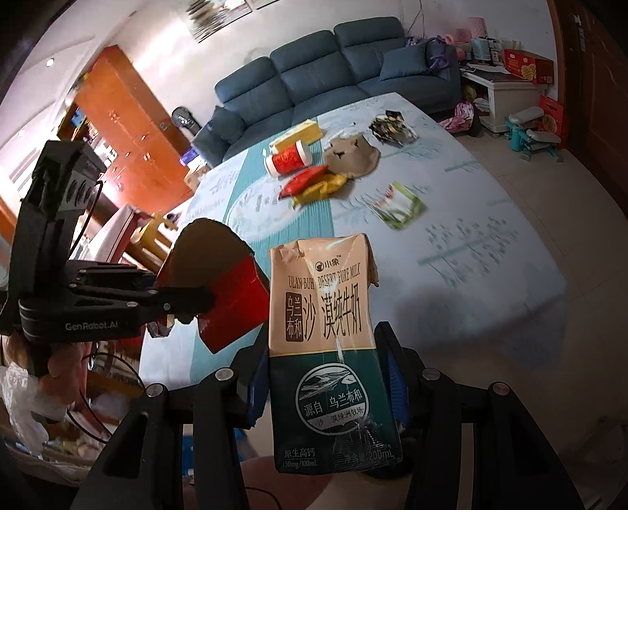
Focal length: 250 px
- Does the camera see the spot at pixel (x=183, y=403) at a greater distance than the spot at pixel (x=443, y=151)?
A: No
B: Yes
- A
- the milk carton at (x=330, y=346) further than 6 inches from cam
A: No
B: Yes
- A
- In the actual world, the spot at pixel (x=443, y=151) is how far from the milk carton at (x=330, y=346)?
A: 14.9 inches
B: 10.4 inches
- A
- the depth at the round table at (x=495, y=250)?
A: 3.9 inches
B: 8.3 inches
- B
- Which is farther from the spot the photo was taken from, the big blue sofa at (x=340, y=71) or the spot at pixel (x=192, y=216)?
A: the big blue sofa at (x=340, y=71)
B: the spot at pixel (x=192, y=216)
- A
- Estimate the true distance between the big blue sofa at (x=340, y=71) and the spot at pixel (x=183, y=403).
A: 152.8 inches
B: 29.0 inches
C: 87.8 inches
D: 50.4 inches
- C
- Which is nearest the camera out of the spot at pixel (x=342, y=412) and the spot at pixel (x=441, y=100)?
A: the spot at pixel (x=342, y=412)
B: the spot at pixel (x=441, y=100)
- A
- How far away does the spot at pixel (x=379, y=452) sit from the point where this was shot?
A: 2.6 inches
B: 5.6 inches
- A
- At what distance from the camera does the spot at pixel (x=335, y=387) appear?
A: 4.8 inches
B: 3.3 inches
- B
